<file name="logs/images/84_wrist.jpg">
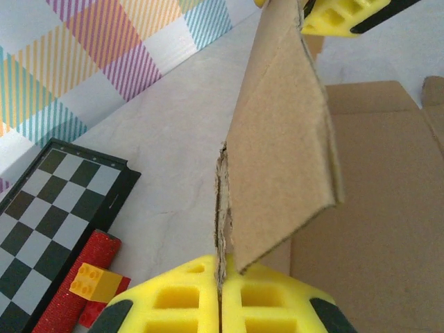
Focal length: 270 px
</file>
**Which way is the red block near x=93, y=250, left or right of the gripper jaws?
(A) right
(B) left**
B

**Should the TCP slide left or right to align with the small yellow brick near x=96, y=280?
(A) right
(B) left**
B

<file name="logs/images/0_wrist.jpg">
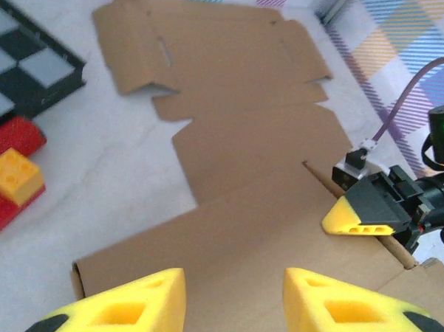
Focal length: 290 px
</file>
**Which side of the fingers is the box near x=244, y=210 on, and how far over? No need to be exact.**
Right by 12 millimeters

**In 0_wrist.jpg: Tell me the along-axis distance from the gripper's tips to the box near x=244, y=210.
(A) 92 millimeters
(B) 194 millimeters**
B

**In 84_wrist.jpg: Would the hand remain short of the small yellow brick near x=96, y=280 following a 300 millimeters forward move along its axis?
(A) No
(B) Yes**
A

